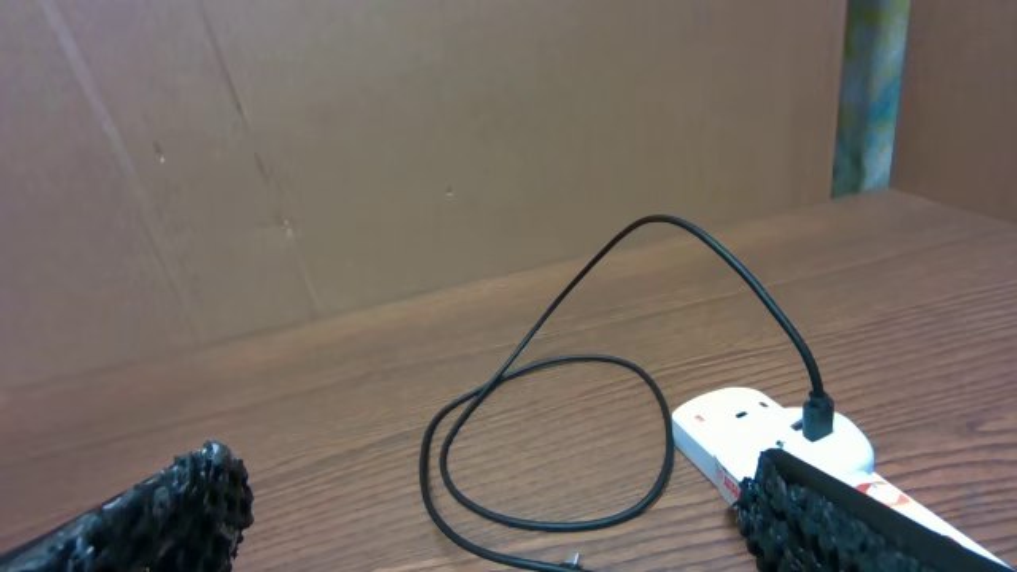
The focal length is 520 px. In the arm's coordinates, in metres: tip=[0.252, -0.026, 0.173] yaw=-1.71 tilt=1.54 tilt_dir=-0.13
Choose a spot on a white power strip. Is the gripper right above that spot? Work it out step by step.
White power strip: at (733, 423)
Spot straight below the gripper: below the image
Error right in the image ≈ 0.107 m
Error up in the image ≈ 0.174 m
Image right, in the arm's axes = (cos(yaw), sin(yaw)) = (cos(-1.71), sin(-1.71)) = (-0.139, -0.990)
Image up, in the arm's axes = (-sin(yaw), cos(yaw)) = (0.990, -0.139)
Move = error right × image right + error up × image up = 0.107 × (-0.139, -0.990) + 0.174 × (0.990, -0.139) = (0.157, -0.130) m
New position = tip + move = (0.252, -0.026) + (0.157, -0.130) = (0.409, -0.156) m
Length of the move = √(0.157² + (-0.130)²) = 0.204 m
Lined up (within 0.02 m)? 0.204 ≥ 0.02, so no
